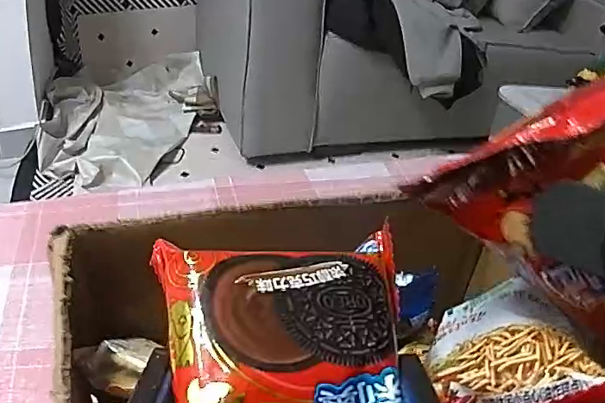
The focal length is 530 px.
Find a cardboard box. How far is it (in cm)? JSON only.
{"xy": [106, 291], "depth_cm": 24.5}
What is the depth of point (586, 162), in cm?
12.7
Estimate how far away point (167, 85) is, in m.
2.14
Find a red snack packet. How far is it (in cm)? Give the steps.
Position in the image: (283, 342)
Endpoints: (168, 348), (393, 334)
Size in the image = sqrt((393 - 168)**2 + (348 - 334)**2) = 225 px
Real size ~ 5.0 cm
Distance from the camera = focal length * real size / size in the image = 530 * 5.0 / 225 = 11.8 cm
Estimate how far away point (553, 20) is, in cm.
207.4
